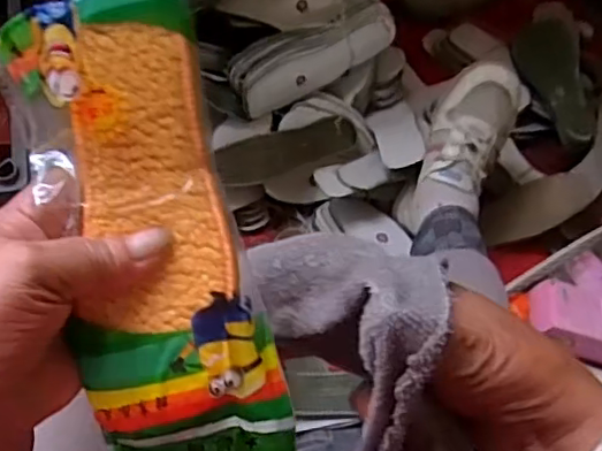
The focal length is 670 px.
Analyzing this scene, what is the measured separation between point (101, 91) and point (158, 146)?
0.03 m

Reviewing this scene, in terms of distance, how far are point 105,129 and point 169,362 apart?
0.10 m

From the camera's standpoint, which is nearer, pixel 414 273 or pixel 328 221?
pixel 414 273

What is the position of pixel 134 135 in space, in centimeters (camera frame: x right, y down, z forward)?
(-6.6, -3.6, 26.1)

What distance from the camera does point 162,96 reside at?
0.860ft

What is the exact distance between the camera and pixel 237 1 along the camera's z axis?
106.2 cm

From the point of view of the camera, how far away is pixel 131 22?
10.10 inches

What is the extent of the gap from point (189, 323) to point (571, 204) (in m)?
0.84

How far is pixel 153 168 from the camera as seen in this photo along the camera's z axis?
26.5 centimetres

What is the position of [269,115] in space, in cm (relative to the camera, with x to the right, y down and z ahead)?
(-5.0, -15.5, 98.8)

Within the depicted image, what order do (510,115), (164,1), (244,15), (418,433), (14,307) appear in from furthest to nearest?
1. (244,15)
2. (510,115)
3. (418,433)
4. (164,1)
5. (14,307)

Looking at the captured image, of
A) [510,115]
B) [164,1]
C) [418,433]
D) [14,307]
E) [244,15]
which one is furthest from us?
[244,15]

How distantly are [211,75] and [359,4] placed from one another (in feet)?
0.77

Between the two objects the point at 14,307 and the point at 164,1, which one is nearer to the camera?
the point at 14,307

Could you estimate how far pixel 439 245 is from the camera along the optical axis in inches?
33.12

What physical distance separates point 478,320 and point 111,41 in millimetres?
185

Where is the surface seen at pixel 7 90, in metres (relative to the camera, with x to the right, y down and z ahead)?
(-0.115, -0.054, 0.252)

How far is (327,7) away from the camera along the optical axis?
3.300 feet

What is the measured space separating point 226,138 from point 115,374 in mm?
702

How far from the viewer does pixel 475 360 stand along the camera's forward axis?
28.7 cm

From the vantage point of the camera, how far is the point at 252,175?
94.0cm

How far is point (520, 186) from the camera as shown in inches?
40.97

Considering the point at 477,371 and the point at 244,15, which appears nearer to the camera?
the point at 477,371
